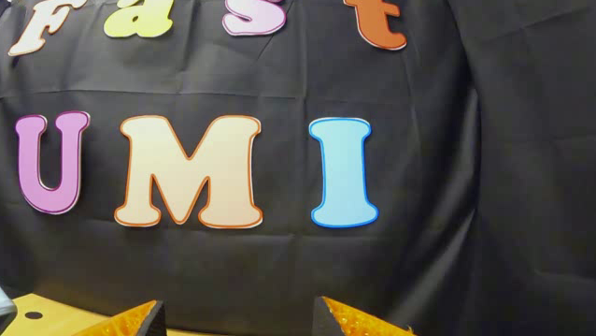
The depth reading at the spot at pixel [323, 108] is 33 inches.
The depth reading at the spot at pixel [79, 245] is 25 inches.
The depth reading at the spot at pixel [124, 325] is 4 inches.
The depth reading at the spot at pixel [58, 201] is 25 inches.
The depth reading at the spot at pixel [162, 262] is 27 inches.
